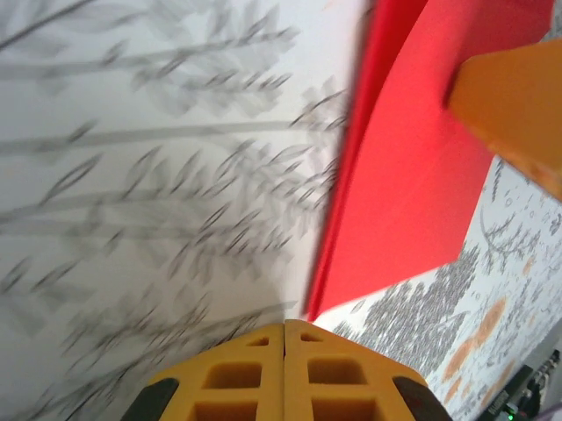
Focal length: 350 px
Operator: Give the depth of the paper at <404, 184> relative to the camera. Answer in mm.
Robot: Estimated at 105 millimeters.
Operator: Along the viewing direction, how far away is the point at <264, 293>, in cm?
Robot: Maybe 8.4 centimeters.
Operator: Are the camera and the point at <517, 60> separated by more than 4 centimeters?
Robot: yes
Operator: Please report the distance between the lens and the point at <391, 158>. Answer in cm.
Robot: Estimated at 9.6 centimeters.
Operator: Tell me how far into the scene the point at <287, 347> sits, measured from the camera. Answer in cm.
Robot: Looks like 7.5 centimeters.
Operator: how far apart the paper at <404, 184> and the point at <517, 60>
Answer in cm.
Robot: Approximately 4.1 centimeters.
